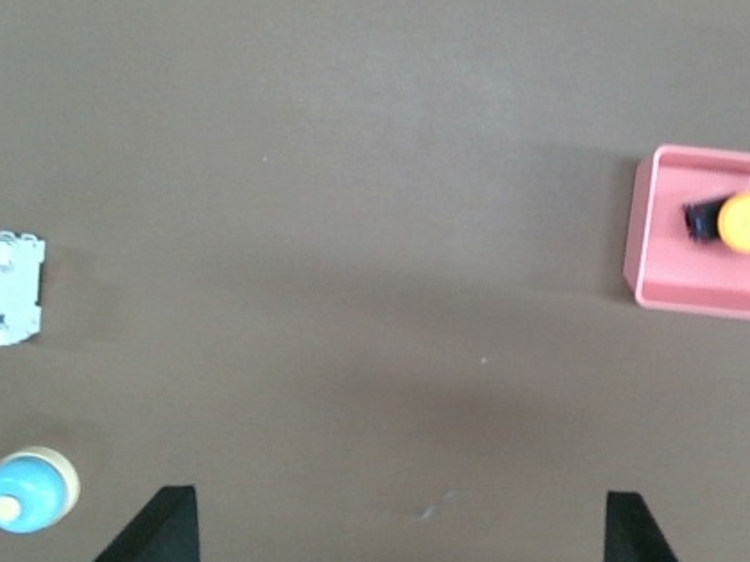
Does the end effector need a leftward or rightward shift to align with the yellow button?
It's right for the yellow button.
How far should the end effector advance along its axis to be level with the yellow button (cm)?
Still 29.4cm.
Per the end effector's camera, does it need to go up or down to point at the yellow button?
Direction: up.
